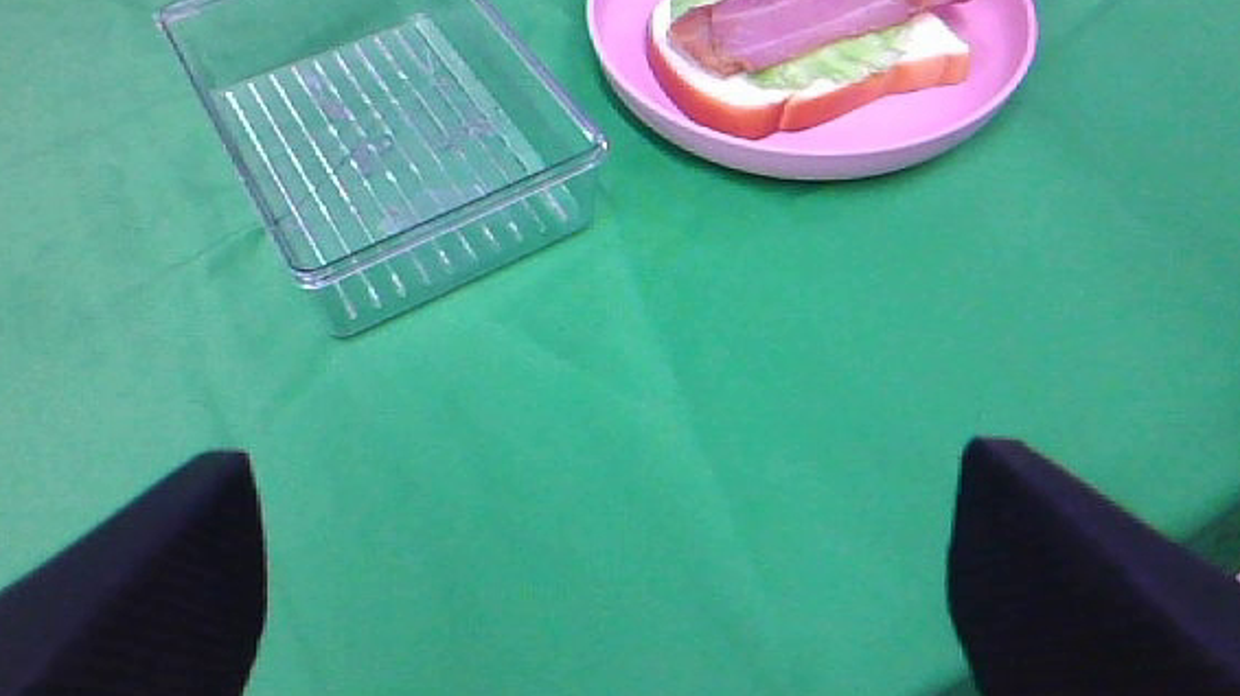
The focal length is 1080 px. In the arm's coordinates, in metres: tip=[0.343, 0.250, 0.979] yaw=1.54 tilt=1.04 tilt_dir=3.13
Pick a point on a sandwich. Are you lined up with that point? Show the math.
Sandwich: at (789, 27)
Where the gripper would land if lowered vertically: below the picture
Offset right in the picture ≈ 0.085 m
Offset up in the picture ≈ 0.341 m
Picture right, in the arm's axes = (cos(yaw), sin(yaw)) = (cos(1.54), sin(1.54)) = (0.031, 1.000)
Picture up, in the arm's axes = (-sin(yaw), cos(yaw)) = (-1.000, 0.031)
Move = offset right · picture right + offset up · picture up = 0.085 · (0.031, 1.000) + 0.341 · (-1.000, 0.031) = (-0.338, 0.096) m
New position = tip + move = (0.343, 0.250) + (-0.338, 0.096) = (0.005, 0.346) m
Length of the move = √((-0.338)² + 0.096²) = 0.351 m
Lined up (within 0.02 m)? 0.351 ≥ 0.02, so no
